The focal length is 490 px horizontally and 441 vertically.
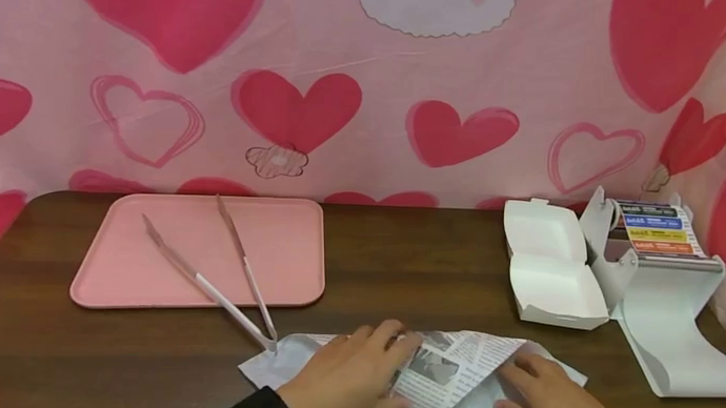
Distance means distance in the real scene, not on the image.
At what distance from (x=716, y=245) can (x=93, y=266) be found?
2.707 feet

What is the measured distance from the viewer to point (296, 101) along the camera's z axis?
0.617 metres

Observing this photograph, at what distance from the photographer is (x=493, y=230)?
0.812 meters

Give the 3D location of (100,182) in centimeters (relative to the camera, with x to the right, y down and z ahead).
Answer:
(-38.6, -3.6, 74.4)

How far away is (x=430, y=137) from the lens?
0.682 metres

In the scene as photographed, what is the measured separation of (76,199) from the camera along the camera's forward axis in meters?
0.770

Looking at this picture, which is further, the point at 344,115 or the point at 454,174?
the point at 454,174

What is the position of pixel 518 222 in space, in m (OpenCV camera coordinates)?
(0.246, 0.032, 0.768)

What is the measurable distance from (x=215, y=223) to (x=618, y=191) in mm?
636

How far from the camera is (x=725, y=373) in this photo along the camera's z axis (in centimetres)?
57.9

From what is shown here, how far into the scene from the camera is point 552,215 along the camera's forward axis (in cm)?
79.0

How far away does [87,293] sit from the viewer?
60.6 centimetres

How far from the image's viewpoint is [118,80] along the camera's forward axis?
2.016 ft

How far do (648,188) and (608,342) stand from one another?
0.339 meters

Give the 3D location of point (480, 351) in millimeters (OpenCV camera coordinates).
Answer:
(133, 184, 556)

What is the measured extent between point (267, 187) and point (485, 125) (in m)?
0.339

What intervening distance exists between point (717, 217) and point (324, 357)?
0.572m

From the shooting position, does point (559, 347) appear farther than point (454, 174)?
No

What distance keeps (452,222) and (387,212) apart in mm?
111

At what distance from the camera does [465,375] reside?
21.07 inches

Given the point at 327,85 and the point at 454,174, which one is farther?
the point at 454,174
